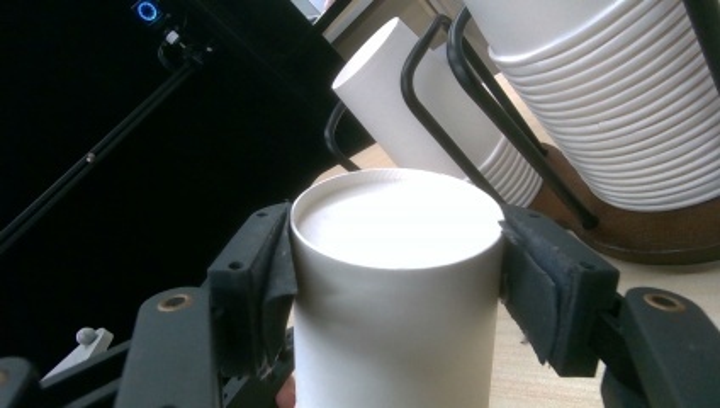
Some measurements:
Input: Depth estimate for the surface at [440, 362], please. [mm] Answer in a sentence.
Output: The depth of the surface at [440, 362] is 80 mm.
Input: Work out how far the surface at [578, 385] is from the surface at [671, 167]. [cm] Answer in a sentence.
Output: As the crow flies, the surface at [578, 385] to the surface at [671, 167] is 9.8 cm.
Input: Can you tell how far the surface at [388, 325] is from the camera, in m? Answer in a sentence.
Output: Relative to the camera, the surface at [388, 325] sits at a depth of 0.076 m.
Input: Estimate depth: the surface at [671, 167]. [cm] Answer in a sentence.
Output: The distance from the camera to the surface at [671, 167] is 14.7 cm.
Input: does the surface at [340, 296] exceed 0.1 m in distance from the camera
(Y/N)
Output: N
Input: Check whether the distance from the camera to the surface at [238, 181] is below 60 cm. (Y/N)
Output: N
